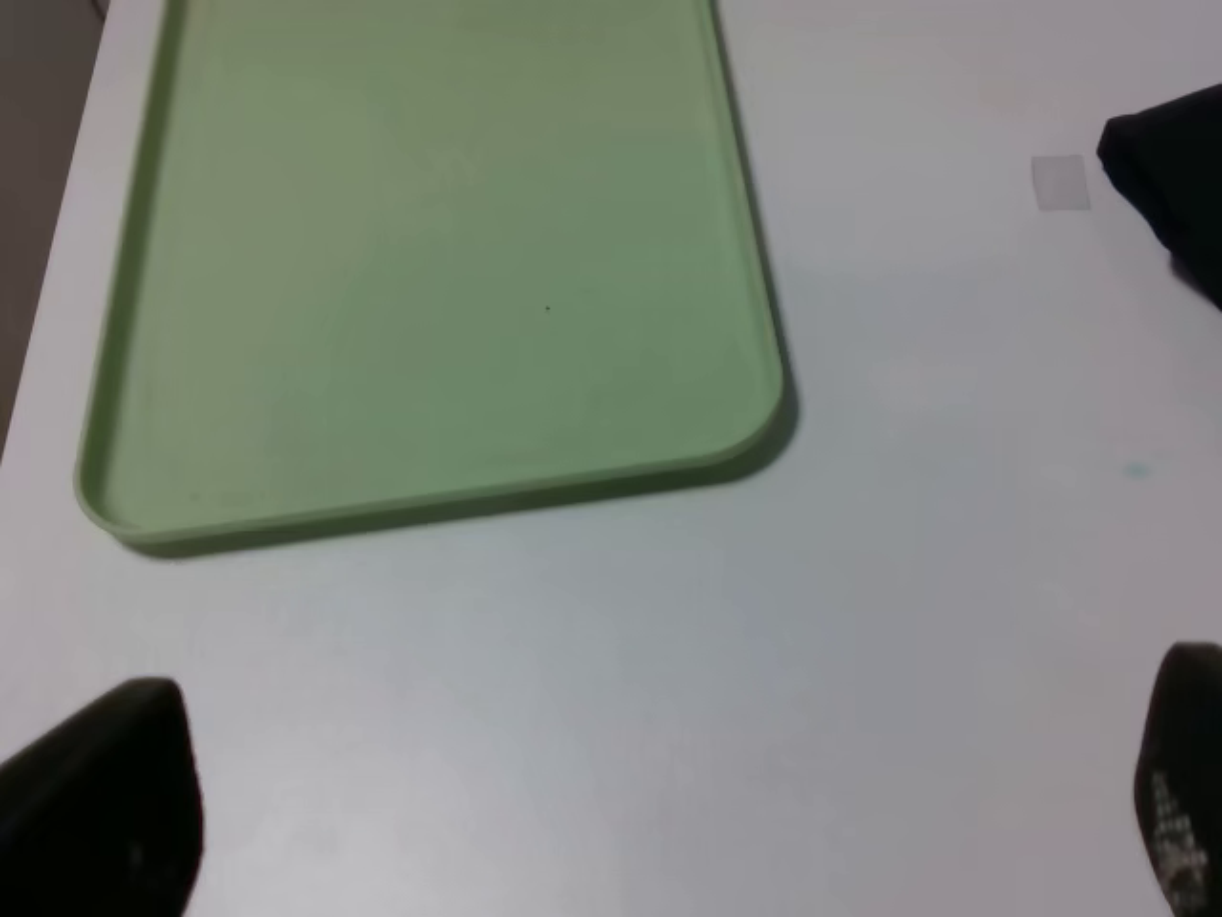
How wide is the tape scrap where the fingers would close on it?
=> 2.0 cm
If I'm looking through this camera, how far away is the tape scrap?
=> 46.7 cm
